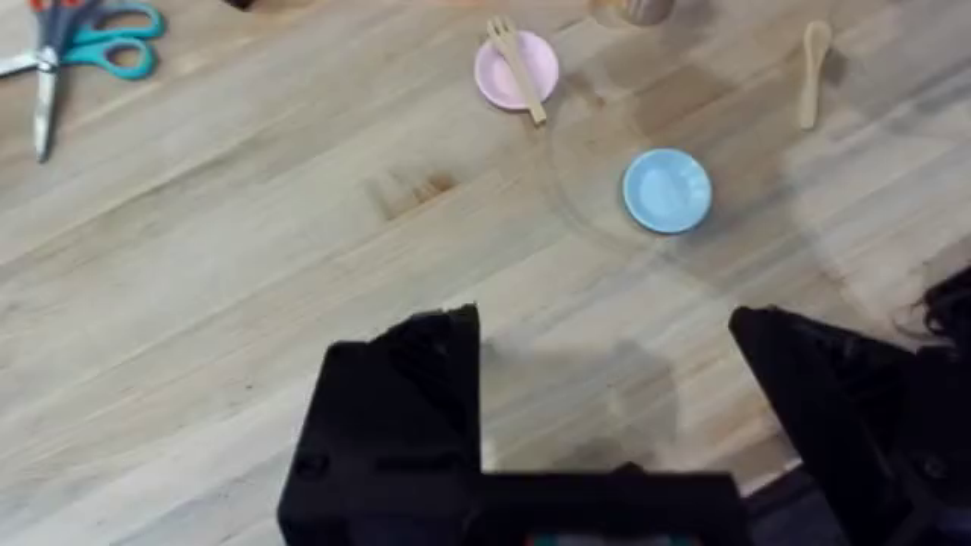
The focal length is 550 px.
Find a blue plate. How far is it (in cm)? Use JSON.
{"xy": [665, 179], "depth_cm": 50.9}
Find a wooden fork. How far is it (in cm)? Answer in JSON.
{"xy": [501, 28], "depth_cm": 54.0}
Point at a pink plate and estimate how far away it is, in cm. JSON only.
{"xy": [493, 75], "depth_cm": 52.9}
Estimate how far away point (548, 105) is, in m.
0.529
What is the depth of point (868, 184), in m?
0.510
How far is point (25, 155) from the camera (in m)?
0.529
